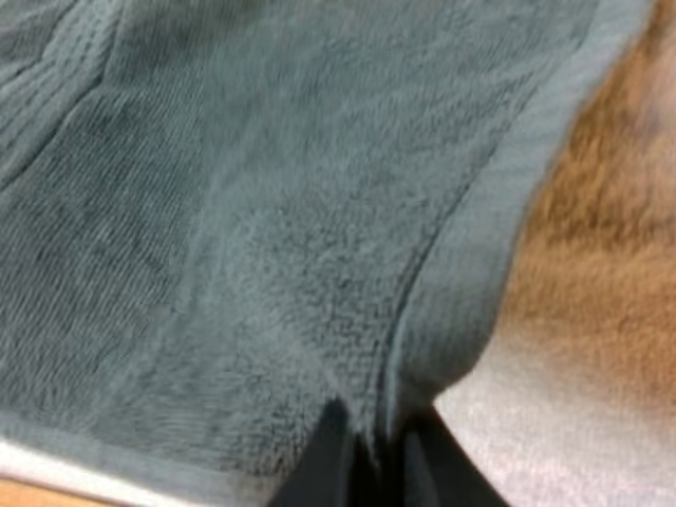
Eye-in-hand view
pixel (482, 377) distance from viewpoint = 246 mm
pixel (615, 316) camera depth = 225 mm
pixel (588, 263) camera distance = 227 mm
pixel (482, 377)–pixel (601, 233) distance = 69 mm
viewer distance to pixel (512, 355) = 240 mm
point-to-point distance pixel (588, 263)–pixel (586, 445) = 66 mm
